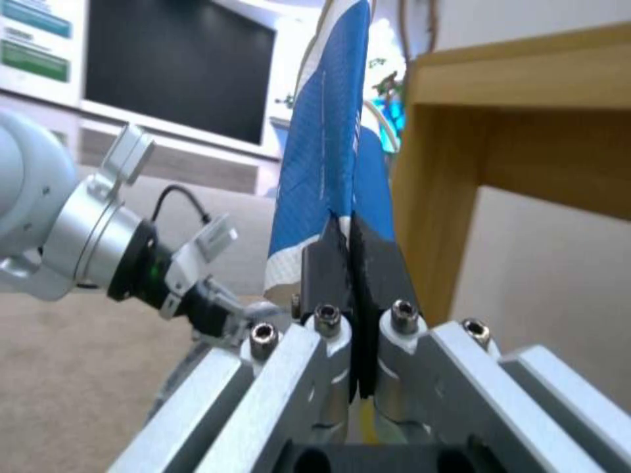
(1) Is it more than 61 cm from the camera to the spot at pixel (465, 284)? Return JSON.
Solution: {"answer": true}
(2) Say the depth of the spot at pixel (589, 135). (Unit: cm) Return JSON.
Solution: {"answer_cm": 81.7}
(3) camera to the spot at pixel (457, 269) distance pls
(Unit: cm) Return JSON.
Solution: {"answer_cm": 105.5}
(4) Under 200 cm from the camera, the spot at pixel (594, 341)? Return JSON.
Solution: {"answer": true}
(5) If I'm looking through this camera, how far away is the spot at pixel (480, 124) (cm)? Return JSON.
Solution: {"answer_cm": 97.0}
